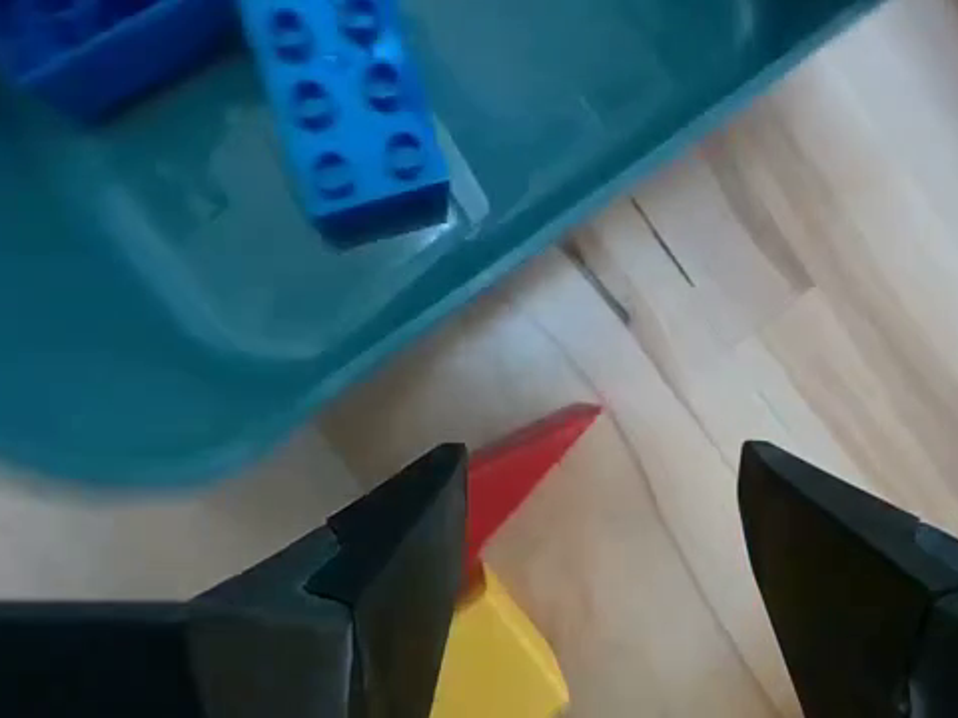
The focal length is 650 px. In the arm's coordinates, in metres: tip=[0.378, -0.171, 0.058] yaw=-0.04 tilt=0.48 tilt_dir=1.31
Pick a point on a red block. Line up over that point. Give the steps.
Red block: at (525, 463)
Where the gripper would land: (571, 465)
Offset right in the image ≈ -0.010 m
Offset up in the image ≈ 0.001 m
Image right, in the arm's axes = (cos(yaw), sin(yaw)) = (cos(-0.04), sin(-0.04)) = (0.999, -0.040)
Image up, in the arm's axes = (-sin(yaw), cos(yaw)) = (0.040, 0.999)
Move = offset right * image right + offset up * image up = -0.010 * (0.999, -0.040) + 0.001 * (0.040, 0.999) = (-0.010, 0.001) m
New position = tip + move = (0.378, -0.171) + (-0.010, 0.001) = (0.368, -0.170) m
Distance to move = sqrt((-0.010)^2 + 0.001^2) = 0.010 m
Lined up to begin with (within 0.02 m)? 0.010 < 0.02, so yes
